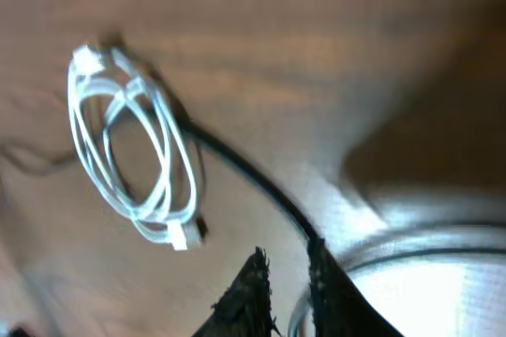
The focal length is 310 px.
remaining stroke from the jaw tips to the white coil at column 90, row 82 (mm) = 114
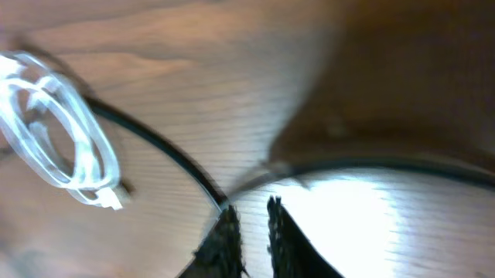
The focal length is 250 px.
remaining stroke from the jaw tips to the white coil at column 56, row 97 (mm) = 84
